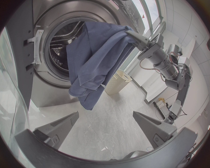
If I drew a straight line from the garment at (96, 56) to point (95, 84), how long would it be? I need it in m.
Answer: That's roughly 0.097m.
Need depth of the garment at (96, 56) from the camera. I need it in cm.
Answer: Close to 13.9cm.
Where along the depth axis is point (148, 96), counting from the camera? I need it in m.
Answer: Point (148, 96) sits about 1.643m away.
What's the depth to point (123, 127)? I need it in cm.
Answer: 57.8cm or so.
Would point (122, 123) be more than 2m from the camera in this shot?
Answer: Nope.
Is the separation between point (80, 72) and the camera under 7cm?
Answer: Nope.
